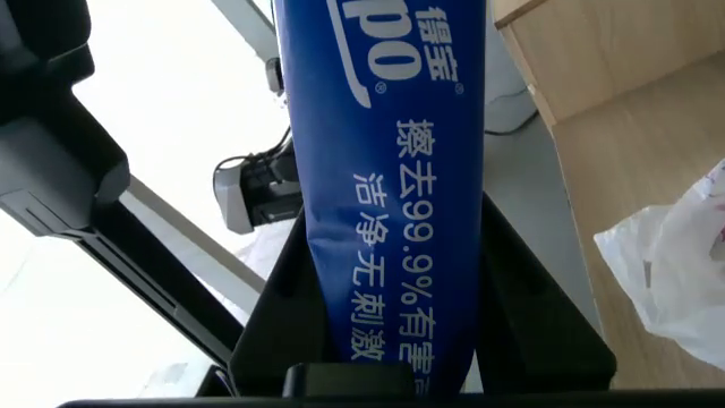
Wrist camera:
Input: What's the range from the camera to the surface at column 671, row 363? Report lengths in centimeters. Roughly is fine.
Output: 40
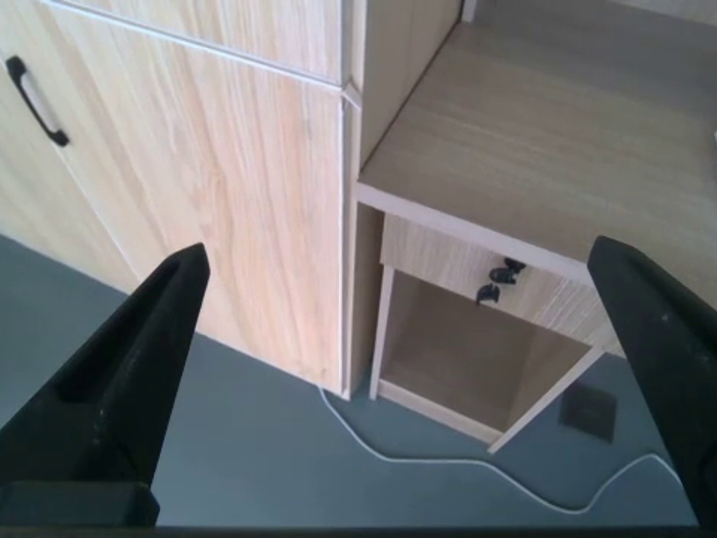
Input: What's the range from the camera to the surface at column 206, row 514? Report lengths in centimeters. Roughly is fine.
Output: 94
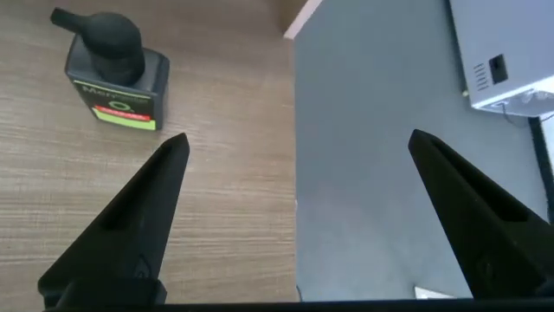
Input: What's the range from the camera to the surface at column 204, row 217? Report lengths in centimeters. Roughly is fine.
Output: 30
